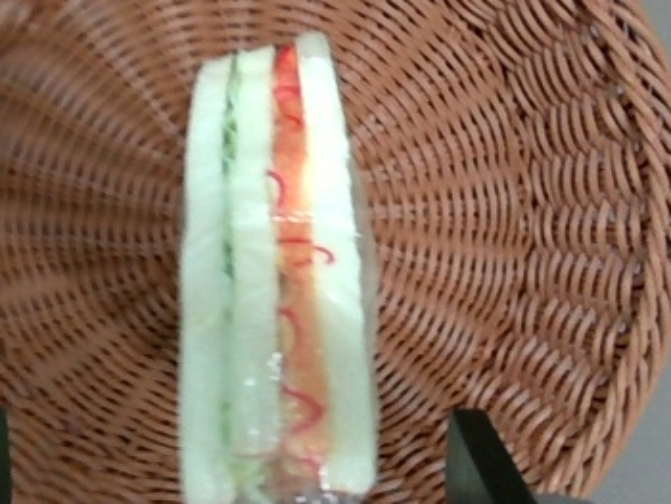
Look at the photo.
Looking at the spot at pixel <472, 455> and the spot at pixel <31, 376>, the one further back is the spot at pixel <31, 376>.
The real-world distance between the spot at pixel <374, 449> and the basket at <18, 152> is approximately 6.9 in.
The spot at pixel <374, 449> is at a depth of 7.3 in.
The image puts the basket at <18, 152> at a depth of 10.6 in.
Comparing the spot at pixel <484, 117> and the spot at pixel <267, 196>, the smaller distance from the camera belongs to the spot at pixel <267, 196>.
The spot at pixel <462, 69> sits 10.9 in from the camera.
